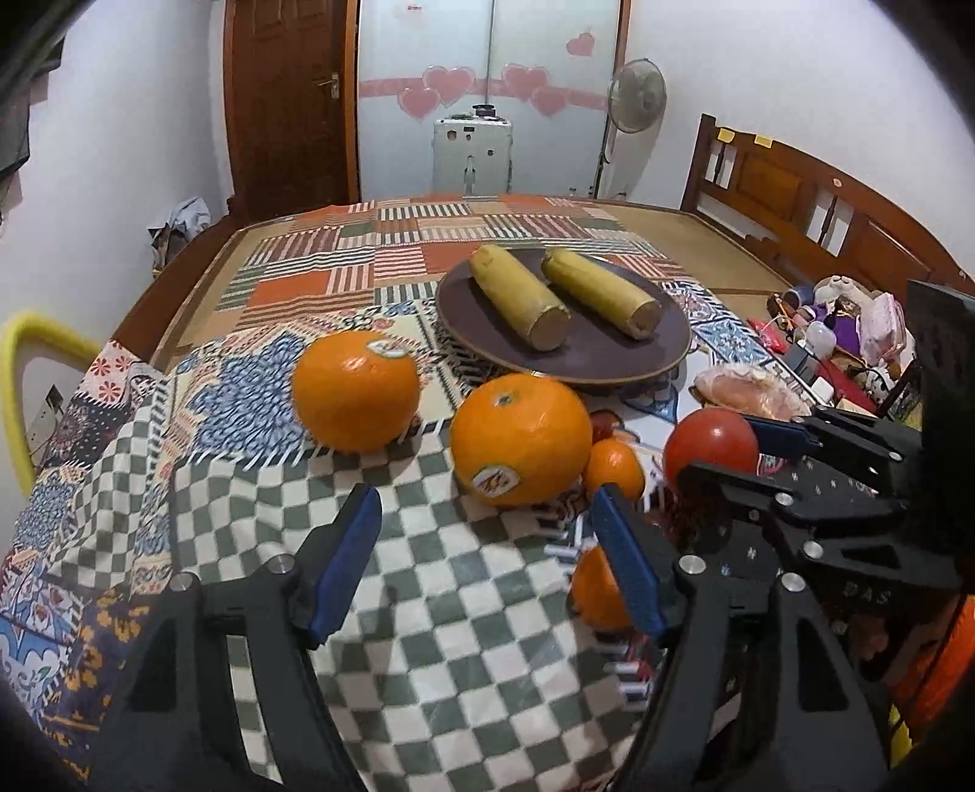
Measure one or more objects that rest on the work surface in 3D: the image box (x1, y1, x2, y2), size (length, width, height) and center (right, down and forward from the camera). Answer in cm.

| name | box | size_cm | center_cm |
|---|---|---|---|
| orange fruit | [450, 373, 592, 506] | [5.6, 4.8, 5.1] | [1.3, 2.7, 16.4] |
| orange fruit | [292, 331, 421, 453] | [5.9, 4.0, 5.7] | [-6.2, 0.5, 17.9] |

